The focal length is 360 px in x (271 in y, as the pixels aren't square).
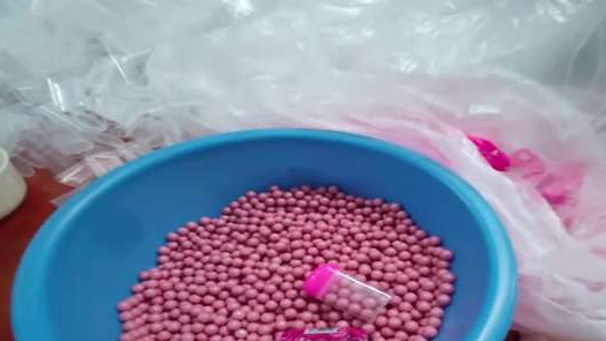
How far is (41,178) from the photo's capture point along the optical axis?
0.50 meters

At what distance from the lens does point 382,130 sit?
33.6 centimetres

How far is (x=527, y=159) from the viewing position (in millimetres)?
403

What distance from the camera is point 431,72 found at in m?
0.38

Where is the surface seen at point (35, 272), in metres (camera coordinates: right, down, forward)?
(-0.174, 0.088, 0.238)

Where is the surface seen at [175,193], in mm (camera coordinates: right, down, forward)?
(-119, 30, 358)

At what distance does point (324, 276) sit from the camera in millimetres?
276

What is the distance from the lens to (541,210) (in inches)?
10.49

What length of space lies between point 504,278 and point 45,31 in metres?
0.66

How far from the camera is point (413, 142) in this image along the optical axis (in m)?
0.32

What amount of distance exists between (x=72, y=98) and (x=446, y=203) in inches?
19.39

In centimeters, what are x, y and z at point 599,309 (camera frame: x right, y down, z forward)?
(20.4, 12.3, 21.3)

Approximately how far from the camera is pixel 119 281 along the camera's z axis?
0.29 meters

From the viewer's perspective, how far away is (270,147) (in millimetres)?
360
